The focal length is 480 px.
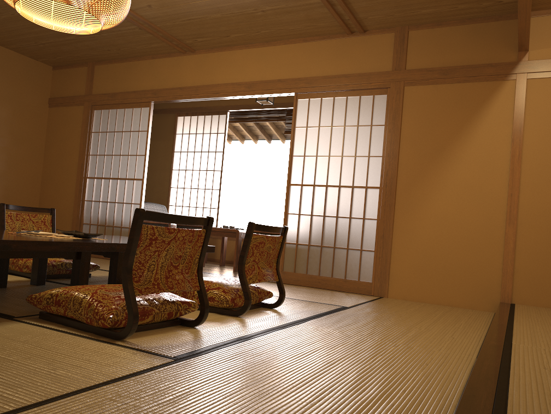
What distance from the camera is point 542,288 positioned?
3836mm

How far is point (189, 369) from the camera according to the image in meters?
1.65

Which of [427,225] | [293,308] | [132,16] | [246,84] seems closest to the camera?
[293,308]

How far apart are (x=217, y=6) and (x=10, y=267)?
2835mm

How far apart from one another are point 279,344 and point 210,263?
15.3ft

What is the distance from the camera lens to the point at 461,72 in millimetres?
4249

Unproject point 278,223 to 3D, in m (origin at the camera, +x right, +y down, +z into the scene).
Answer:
(0.08, 0.45, 13.62)

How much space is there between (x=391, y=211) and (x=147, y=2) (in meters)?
2.94

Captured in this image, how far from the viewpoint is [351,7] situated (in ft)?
14.0

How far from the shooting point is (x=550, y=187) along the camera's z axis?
388 cm

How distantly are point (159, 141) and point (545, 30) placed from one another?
18.6ft

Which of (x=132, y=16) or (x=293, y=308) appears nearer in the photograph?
(x=293, y=308)

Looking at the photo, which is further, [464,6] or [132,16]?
[132,16]

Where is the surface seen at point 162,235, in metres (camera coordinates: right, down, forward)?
(-0.49, 0.12, 2.09)

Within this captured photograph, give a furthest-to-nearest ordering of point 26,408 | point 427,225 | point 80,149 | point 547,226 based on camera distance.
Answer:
1. point 80,149
2. point 427,225
3. point 547,226
4. point 26,408

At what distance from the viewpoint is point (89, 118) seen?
6.28 meters

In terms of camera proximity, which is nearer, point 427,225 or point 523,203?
point 523,203

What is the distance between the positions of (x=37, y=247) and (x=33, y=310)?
0.34m

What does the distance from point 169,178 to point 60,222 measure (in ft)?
6.25

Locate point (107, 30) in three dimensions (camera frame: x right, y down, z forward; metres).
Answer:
(-1.80, -1.89, 5.23)

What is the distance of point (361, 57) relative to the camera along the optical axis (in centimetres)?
469

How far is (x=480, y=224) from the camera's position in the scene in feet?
13.4

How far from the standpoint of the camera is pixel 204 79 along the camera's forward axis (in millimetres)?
5513
